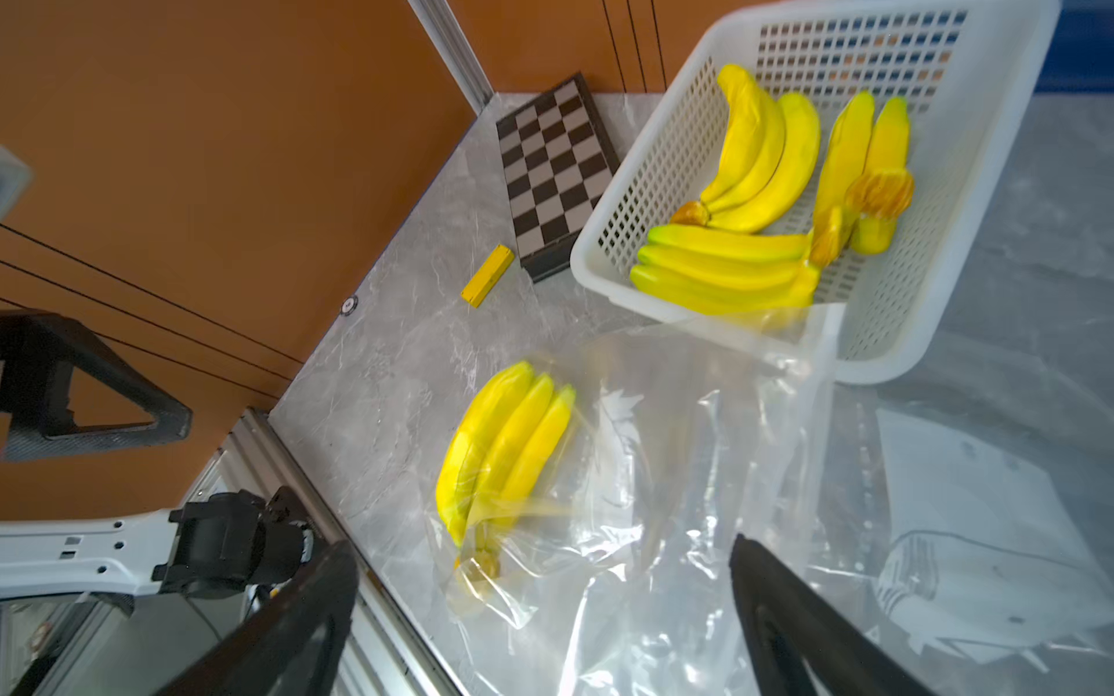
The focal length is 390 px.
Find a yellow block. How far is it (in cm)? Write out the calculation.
Pixel: (489, 274)
Edge pixels: (467, 302), (508, 248)
Size in the image = sqrt((508 - 467)^2 + (302 - 248)^2) = 68 px
Physical size ≈ 9.3 cm
Depth = focal length * physical size / size in the image = 390 * 9.3 / 68 = 53.3 cm
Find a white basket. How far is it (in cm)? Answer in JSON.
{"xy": [957, 56], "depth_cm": 34.3}
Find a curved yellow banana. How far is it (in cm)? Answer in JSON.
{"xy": [767, 206], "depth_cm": 38.5}
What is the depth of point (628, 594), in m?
0.33
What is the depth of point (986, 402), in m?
0.29
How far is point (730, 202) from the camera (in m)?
0.40
